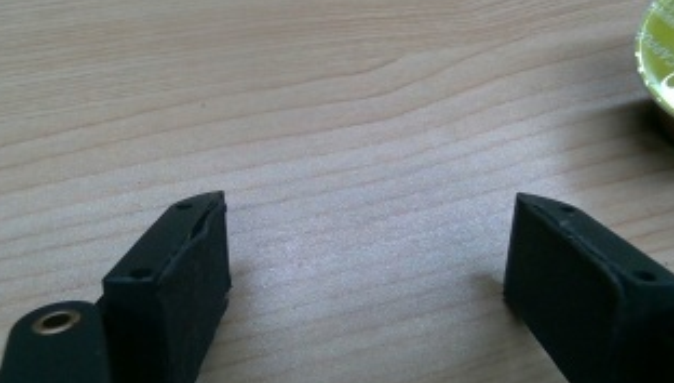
what is distance of the spot at pixel x=536, y=148 to the camera
(Unit: centimetres) Just the number. 12.8
From the camera, how far is the spot at pixel x=197, y=113, in centimetres? Just the number. 13.0
quick check: the spot at pixel x=586, y=72 or the spot at pixel x=443, y=377 closer to cam? spot at pixel x=443, y=377
For the log: distance between the spot at pixel x=586, y=72 and the spot at pixel x=433, y=128, in centimetres? Just the number. 5.4
